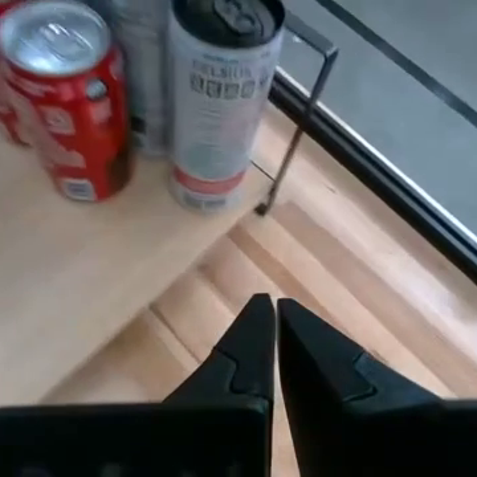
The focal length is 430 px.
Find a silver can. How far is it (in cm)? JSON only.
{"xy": [225, 32], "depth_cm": 20.1}
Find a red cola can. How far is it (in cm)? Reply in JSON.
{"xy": [64, 65], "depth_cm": 21.9}
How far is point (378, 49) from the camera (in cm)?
185.5
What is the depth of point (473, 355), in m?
0.363
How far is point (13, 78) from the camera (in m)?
0.222
